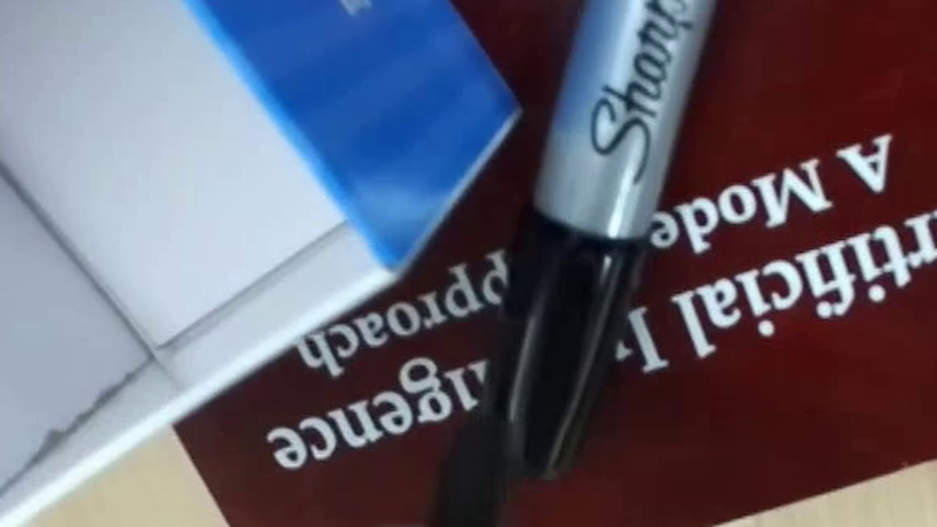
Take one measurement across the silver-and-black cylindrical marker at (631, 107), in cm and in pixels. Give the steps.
Real size ≈ 2.0 cm
Edge pixels: (562, 88), (679, 120)
Size in pixels = √((679 − 562)² + (120 − 88)²) = 121 px
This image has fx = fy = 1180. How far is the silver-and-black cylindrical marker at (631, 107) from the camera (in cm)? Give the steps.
Distance from the camera = focal length × real size ÷ size in pixels = 1180 × 2.0 ÷ 121 = 19.5 cm
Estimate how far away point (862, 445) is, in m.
0.23
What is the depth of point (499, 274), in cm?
22.3
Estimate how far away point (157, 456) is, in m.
0.28
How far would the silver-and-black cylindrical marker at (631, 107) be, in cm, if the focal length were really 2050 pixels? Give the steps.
Distance from the camera = focal length × real size ÷ size in pixels = 2050 × 2.0 ÷ 121 = 33.9 cm
